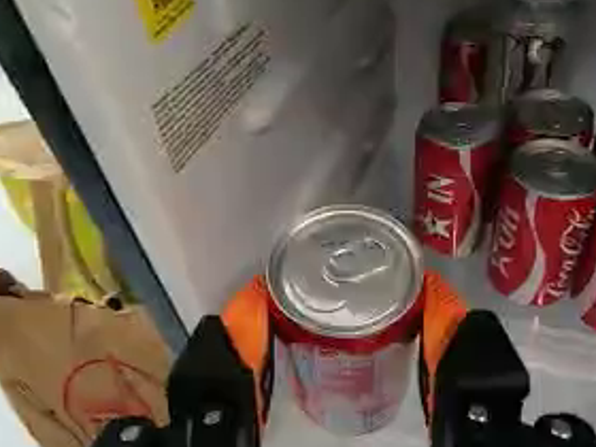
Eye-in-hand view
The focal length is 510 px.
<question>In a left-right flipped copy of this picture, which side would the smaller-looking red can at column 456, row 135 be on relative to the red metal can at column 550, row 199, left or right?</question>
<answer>right</answer>
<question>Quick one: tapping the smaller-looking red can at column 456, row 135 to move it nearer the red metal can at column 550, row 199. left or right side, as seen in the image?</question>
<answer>left</answer>
